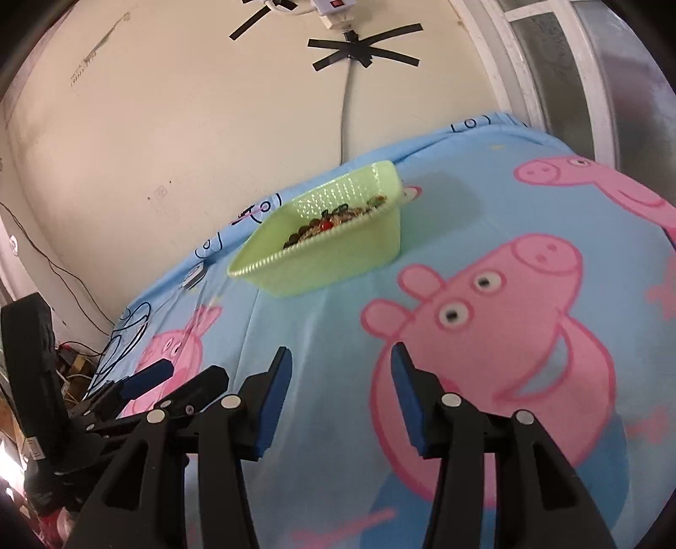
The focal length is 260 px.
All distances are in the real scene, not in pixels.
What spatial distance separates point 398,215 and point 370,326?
0.275ft

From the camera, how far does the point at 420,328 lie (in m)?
0.150

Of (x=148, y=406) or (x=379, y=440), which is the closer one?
(x=379, y=440)

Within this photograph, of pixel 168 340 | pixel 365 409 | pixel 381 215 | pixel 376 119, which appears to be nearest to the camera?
pixel 365 409

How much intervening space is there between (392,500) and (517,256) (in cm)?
16.5

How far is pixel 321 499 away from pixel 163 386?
0.794 ft

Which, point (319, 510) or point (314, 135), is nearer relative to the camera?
point (319, 510)

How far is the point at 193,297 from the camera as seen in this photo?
1.335ft

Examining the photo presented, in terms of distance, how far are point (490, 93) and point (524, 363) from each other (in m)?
0.554

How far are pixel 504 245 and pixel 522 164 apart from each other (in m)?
0.169

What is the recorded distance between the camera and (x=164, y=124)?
1.200 feet

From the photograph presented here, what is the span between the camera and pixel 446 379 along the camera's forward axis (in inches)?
4.66

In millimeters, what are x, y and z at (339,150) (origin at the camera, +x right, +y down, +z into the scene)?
(-2, -258, 439)

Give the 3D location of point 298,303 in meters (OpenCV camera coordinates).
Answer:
(-0.038, 0.014, 0.233)

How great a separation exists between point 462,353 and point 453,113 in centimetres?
49.0

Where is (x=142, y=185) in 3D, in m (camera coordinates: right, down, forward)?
(-0.453, -0.236, 0.433)

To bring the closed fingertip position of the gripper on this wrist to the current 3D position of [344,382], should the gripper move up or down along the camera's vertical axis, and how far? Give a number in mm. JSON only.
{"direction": "down", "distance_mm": 19}

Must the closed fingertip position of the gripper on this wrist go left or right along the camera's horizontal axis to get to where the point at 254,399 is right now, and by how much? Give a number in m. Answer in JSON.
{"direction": "left", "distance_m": 0.031}

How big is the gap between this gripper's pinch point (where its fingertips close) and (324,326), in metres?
0.065

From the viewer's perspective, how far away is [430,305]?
158 millimetres

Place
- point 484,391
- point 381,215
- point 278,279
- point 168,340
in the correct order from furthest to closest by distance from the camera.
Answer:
1. point 168,340
2. point 278,279
3. point 381,215
4. point 484,391

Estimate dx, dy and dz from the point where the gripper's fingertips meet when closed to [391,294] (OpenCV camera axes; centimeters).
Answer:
(3.6, -3.2, 5.4)

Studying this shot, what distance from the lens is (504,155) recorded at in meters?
0.269

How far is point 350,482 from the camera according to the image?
100 mm

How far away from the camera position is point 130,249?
0.516 metres

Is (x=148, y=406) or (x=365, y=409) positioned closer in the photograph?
(x=365, y=409)

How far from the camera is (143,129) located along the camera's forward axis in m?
0.358
